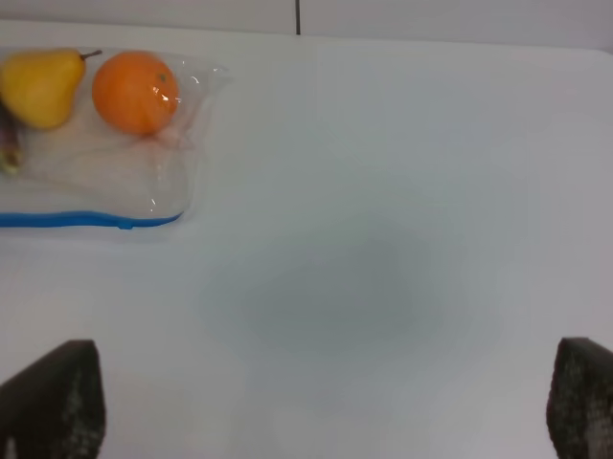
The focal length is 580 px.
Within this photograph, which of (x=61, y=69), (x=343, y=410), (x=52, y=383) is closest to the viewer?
(x=52, y=383)

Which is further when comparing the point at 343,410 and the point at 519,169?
the point at 519,169

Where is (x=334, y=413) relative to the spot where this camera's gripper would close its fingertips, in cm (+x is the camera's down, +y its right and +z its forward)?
(9.2, 1.5, 27.0)

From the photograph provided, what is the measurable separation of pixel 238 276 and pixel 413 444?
7.07 inches

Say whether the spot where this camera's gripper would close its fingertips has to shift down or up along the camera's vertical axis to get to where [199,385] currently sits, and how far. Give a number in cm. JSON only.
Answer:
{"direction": "down", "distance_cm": 7.7}

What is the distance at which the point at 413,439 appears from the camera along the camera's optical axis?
1.243 ft

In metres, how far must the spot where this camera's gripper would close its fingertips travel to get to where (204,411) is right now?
0.29

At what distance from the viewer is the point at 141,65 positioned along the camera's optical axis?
52.7 cm

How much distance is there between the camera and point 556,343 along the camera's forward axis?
424 millimetres

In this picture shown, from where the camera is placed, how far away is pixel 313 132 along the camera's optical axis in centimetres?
57.3

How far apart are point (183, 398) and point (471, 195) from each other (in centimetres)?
29.7

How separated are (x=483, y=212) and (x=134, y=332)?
302mm

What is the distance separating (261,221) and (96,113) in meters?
0.22

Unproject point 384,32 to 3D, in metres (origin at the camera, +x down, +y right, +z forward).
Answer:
(-0.224, 0.086, 0.665)

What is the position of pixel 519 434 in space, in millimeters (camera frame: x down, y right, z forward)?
(132, 136, 381)

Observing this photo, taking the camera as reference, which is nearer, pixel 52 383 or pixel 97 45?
pixel 52 383

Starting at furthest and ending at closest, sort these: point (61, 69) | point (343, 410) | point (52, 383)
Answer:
point (61, 69) > point (343, 410) > point (52, 383)

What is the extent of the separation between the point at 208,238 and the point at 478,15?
392mm

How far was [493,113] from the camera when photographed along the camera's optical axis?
0.59 m

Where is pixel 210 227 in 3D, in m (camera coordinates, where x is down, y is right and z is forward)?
(-0.003, -0.084, 0.495)

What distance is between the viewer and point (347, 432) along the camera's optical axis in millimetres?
381

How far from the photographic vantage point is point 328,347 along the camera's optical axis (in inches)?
16.59

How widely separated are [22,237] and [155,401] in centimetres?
19.6

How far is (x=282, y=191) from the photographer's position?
521mm

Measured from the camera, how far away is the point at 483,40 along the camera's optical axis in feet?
2.18

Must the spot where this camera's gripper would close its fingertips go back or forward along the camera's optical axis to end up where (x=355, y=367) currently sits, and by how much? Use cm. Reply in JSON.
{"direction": "forward", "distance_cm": 29.1}

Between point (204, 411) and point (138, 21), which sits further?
point (138, 21)
